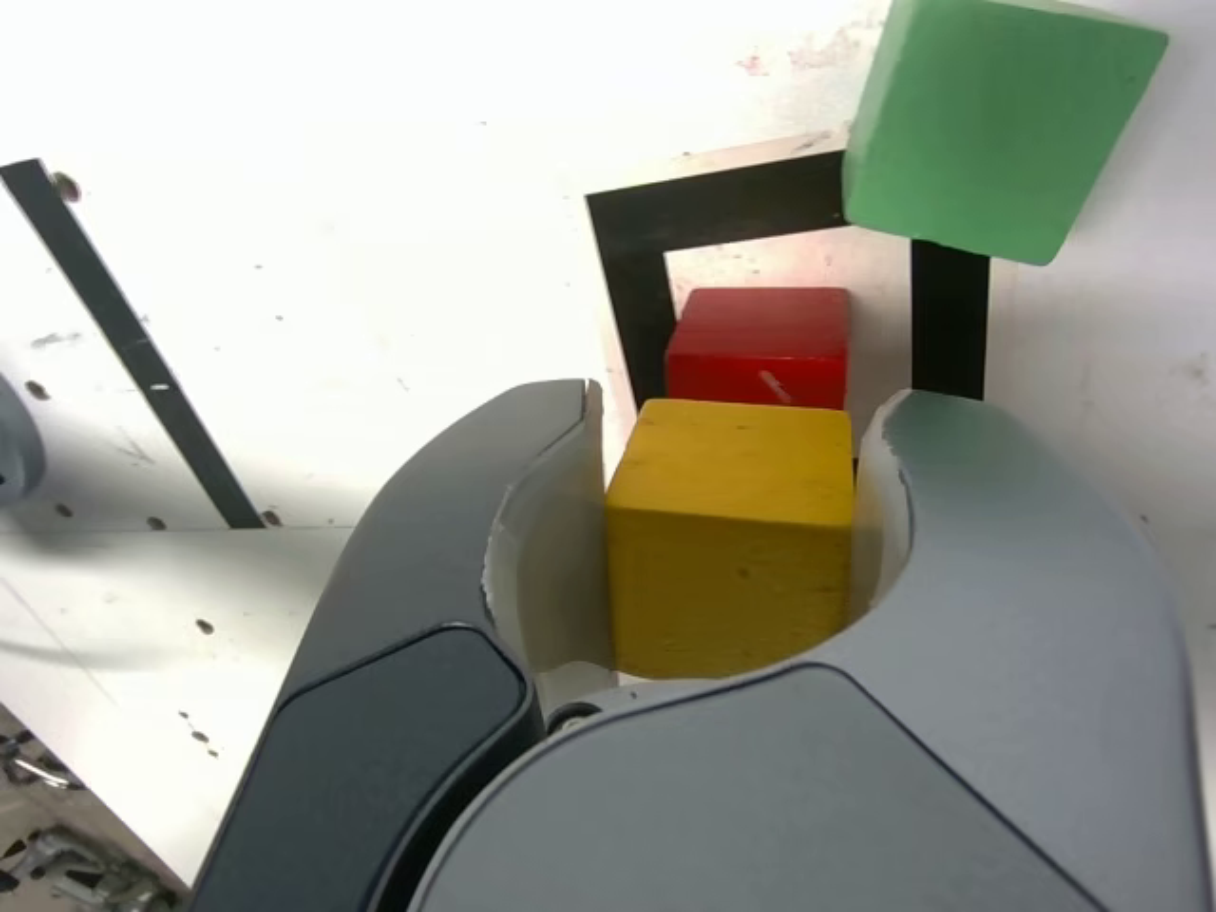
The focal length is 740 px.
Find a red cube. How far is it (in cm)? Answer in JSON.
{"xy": [762, 346], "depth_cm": 16.9}
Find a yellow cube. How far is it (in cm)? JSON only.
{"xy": [728, 494], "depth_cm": 11.7}
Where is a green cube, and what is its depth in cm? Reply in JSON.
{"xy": [998, 105], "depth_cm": 12.7}
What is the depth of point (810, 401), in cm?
16.9
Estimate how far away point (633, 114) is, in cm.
18.0
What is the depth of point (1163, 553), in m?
0.215
